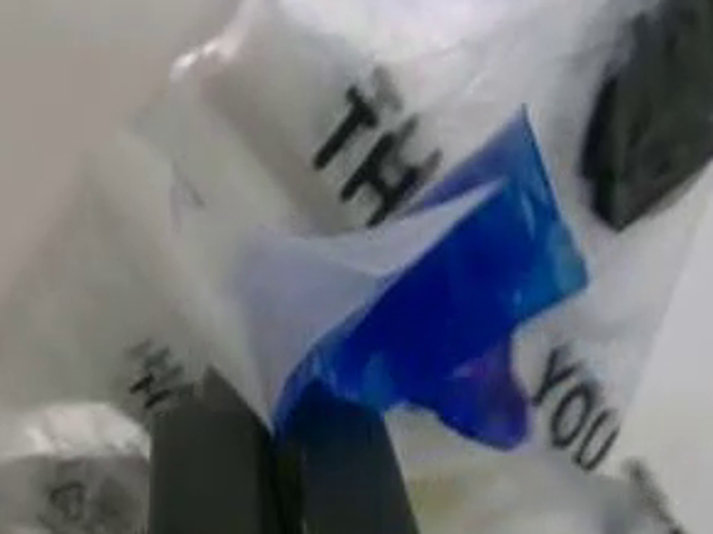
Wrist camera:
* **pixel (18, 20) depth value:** 347 mm
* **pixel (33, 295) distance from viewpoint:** 345 mm
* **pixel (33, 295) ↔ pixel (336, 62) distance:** 155 mm
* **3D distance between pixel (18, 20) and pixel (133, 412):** 147 mm
